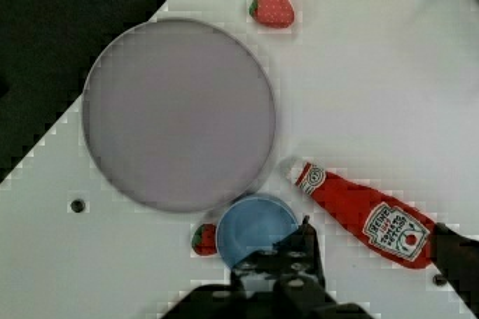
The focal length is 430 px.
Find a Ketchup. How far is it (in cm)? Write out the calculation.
Pixel: (391, 227)
Opposite edges: (351, 231), (372, 189)
Span in the image = √((372 - 351)² + (231 - 189)²) = 47 px
True span ≈ 5.7 cm
Depth = focal length × true span / span in the image = 430 × 5.7 / 47 = 52.1 cm
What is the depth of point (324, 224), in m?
0.562
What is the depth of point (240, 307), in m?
0.105
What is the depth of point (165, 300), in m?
0.564
